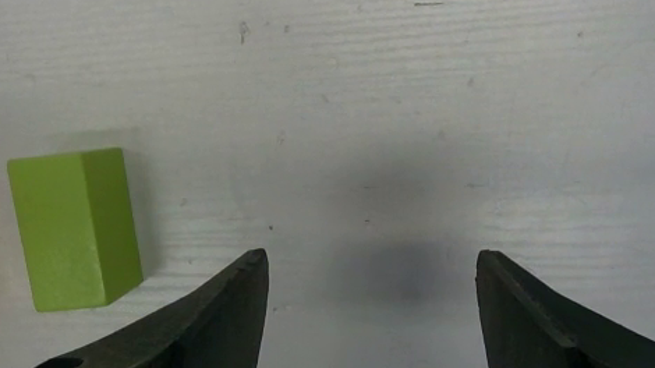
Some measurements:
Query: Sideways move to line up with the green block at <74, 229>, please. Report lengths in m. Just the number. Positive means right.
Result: -0.09
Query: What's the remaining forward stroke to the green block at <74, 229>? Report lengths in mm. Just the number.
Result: 15
